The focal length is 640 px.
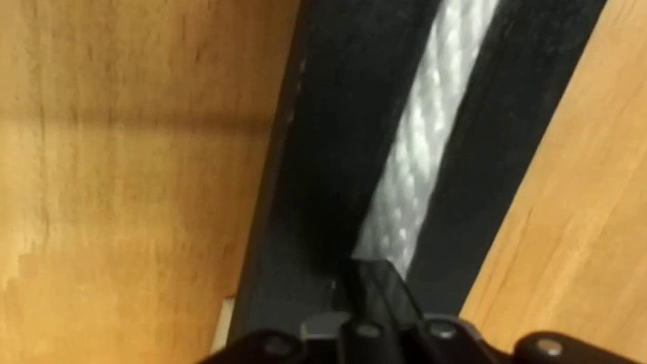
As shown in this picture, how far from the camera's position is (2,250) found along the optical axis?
0.209 metres

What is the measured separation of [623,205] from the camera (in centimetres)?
27.6

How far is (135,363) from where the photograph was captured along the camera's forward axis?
25.1 cm

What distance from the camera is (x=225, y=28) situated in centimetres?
19.4

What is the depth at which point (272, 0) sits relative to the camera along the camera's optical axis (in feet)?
0.635

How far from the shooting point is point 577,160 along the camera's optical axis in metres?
0.257

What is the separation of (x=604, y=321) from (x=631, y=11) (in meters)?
0.150

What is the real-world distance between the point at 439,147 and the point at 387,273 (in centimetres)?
3.3

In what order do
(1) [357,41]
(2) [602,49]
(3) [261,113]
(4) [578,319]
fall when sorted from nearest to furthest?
1. (1) [357,41]
2. (3) [261,113]
3. (2) [602,49]
4. (4) [578,319]

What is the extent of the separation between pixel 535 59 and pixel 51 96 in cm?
13.3

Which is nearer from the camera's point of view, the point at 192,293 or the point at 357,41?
the point at 357,41

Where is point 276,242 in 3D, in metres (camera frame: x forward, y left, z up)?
(0.164, 0.012, -0.015)

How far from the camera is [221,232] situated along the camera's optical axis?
9.05 inches

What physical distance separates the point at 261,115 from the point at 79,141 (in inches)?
2.30

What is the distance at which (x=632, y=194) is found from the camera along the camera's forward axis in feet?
0.901

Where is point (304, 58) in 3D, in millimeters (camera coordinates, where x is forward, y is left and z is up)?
(142, 4, 26)

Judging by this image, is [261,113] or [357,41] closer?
[357,41]

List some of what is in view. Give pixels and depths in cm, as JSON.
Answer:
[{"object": "bar", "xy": [351, 91], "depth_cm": 14.8}]
